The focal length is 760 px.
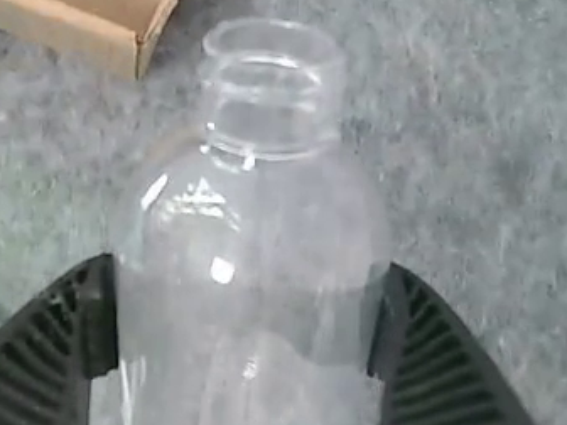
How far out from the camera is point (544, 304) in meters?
0.259

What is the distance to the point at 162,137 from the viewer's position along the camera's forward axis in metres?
0.242

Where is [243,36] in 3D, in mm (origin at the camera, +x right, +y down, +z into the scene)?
(-13, -59, 249)

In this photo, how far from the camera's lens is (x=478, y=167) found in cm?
25.9

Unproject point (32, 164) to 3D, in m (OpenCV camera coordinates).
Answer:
(-0.079, -0.015, 0.234)

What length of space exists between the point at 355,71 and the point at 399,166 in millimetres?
35

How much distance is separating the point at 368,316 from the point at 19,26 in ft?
0.456

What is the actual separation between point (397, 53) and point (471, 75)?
2.7 centimetres

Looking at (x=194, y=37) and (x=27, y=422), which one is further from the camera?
(x=194, y=37)

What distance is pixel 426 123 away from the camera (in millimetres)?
258

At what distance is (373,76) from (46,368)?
0.580ft

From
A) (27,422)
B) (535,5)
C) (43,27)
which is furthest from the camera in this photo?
(535,5)

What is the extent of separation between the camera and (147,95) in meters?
0.243

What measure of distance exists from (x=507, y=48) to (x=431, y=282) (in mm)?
86

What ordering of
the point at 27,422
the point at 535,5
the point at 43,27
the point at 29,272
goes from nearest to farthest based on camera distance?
the point at 27,422 → the point at 43,27 → the point at 29,272 → the point at 535,5

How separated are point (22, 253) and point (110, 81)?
2.40 inches

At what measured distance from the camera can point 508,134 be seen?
0.860 ft

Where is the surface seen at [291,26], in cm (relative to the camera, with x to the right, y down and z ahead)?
(0.3, -6.3, 25.3)

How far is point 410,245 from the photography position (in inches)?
9.95

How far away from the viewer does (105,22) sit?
0.188 metres

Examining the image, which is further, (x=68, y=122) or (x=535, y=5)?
(x=535, y=5)

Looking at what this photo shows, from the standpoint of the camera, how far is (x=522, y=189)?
0.857 ft
